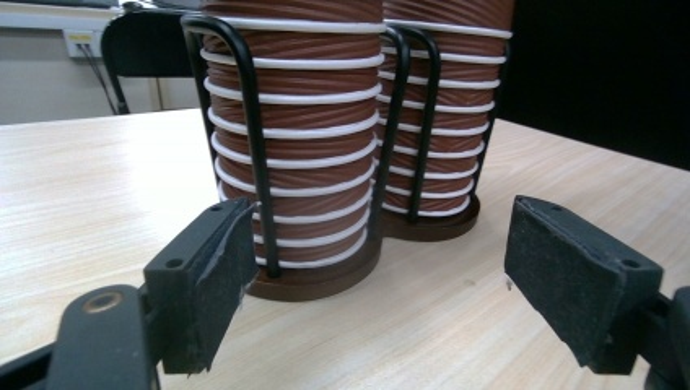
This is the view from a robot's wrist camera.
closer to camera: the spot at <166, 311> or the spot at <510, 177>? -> The spot at <166, 311> sits closer.
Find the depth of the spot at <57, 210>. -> Close to 24.1cm.
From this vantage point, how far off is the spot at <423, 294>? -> 19.3cm from the camera.
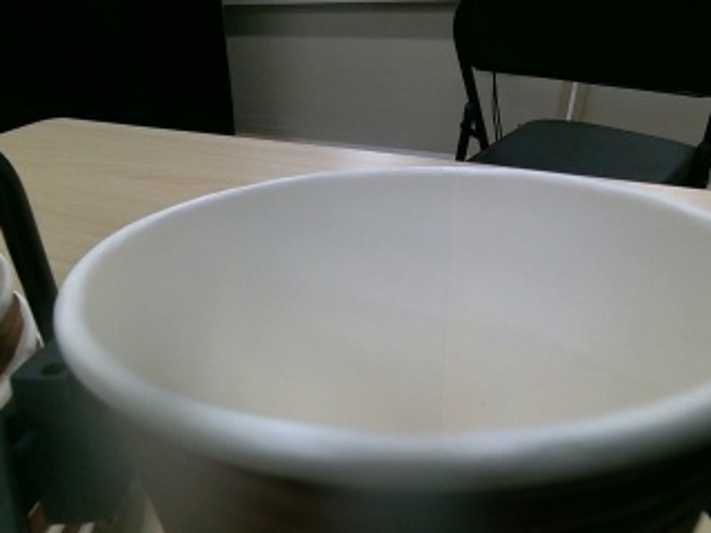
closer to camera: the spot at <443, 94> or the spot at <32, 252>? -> The spot at <32, 252> sits closer.
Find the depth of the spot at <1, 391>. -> Close to 10.2cm.
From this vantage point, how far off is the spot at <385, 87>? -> 156.7cm from the camera.
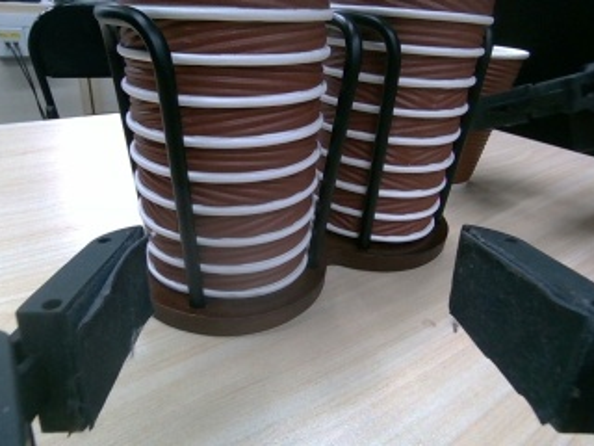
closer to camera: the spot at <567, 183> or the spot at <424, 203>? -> The spot at <424, 203> sits closer.
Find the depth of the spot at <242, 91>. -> Close to 13.9cm.
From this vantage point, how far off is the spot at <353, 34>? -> 16.7cm from the camera.
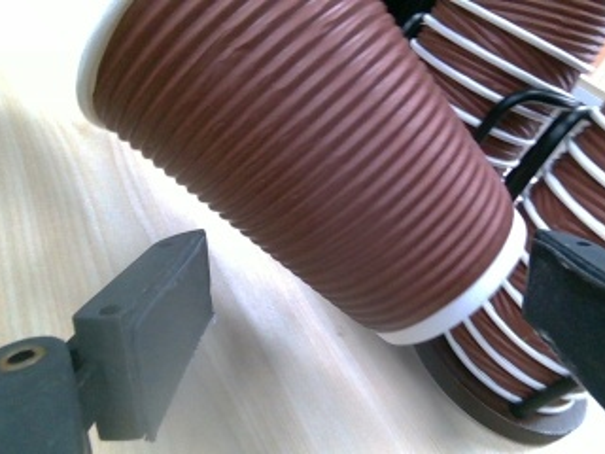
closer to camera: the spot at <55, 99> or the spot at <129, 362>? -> The spot at <129, 362> sits closer.
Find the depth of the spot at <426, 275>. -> Close to 10.3cm.
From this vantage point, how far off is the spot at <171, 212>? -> 22.0cm from the camera.
